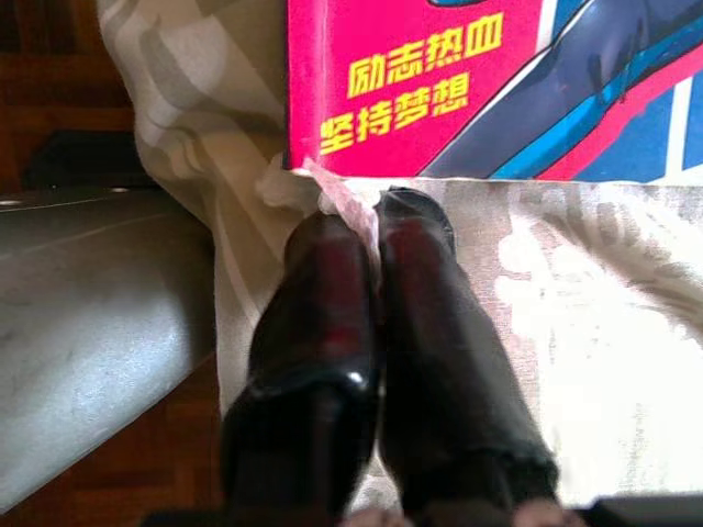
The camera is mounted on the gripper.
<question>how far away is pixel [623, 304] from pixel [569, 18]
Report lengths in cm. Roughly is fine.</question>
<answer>7</answer>
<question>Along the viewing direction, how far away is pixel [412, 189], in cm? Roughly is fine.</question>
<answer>10</answer>
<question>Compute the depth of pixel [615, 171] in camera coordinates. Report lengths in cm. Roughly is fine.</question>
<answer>10</answer>
